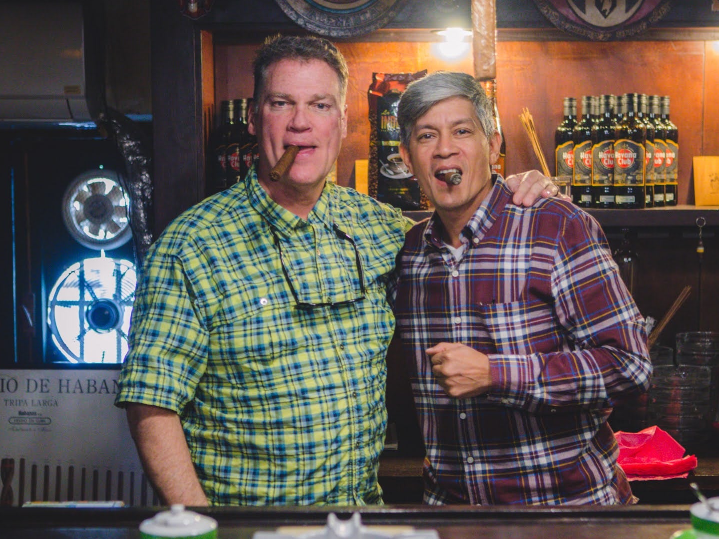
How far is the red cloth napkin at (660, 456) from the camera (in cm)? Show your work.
Edges: (617, 462), (697, 458)
Real size ≈ 25.4 cm
Size in the image = sqrt((697 - 617)^2 + (462 - 458)^2) = 80 px
Focal length ≈ 960 px
Distance = focal length * real size / size in the image = 960 * 25.4 / 80 = 304.8 cm
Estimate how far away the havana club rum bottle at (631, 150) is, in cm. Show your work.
Edges: (630, 93), (629, 208)
Real size ≈ 38.7 cm
Size in the image = sqrt((630 - 629)^2 + (208 - 93)^2) = 115 px
Distance = focal length * real size / size in the image = 960 * 38.7 / 115 = 323.1 cm
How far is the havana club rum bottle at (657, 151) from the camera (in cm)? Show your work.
Edges: (656, 95), (660, 206)
Real size ≈ 38.1 cm
Size in the image = sqrt((660 - 656)^2 + (206 - 95)^2) = 111 px
Distance = focal length * real size / size in the image = 960 * 38.1 / 111 = 329.5 cm
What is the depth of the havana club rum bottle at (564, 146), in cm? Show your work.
Edges: (567, 97), (564, 183)
Real size ≈ 29.9 cm
Size in the image = sqrt((567 - 564)^2 + (183 - 97)^2) = 86 px
Distance = focal length * real size / size in the image = 960 * 29.9 / 86 = 333.8 cm
